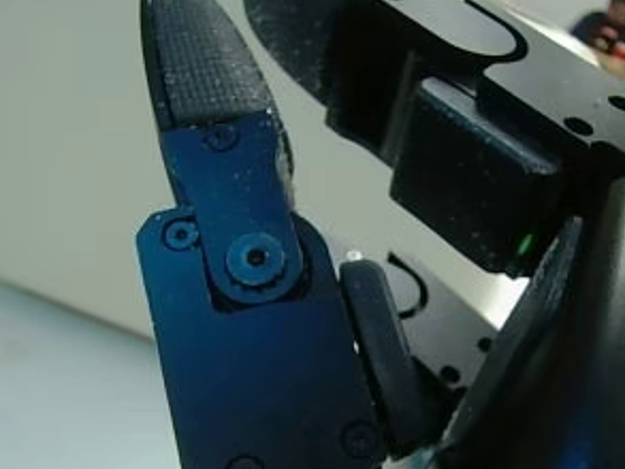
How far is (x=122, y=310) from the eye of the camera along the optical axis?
0.877 feet

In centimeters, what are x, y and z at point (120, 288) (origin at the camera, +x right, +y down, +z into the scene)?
(-7.4, 2.2, 26.3)

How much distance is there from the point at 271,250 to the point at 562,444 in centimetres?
4.1

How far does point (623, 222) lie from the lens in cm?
6.4

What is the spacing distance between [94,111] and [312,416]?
19.1 centimetres

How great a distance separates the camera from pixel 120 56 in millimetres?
228

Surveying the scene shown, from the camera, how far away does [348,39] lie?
10.1 centimetres

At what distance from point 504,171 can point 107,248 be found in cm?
20.0

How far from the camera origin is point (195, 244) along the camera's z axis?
0.08 m

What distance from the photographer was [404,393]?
75 millimetres

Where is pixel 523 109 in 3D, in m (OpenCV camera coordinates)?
(0.029, -0.017, 0.087)

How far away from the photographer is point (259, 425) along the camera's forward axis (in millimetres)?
70

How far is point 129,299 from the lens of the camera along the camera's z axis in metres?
0.27

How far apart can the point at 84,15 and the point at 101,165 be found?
48 millimetres

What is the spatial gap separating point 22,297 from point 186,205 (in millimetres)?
218

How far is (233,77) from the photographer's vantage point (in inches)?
3.55

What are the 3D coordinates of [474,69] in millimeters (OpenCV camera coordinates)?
(23, -24, 93)

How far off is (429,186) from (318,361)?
35mm
